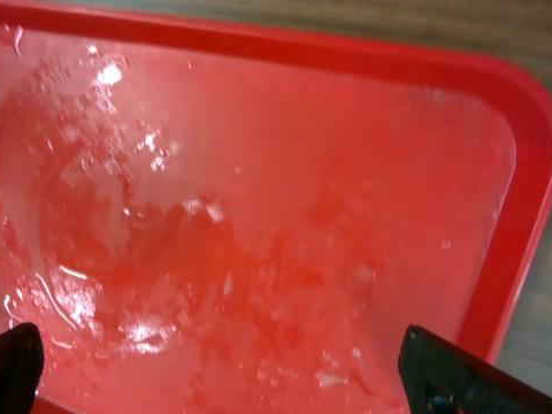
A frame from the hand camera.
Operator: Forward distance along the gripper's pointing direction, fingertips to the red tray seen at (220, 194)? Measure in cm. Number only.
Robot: 14.0
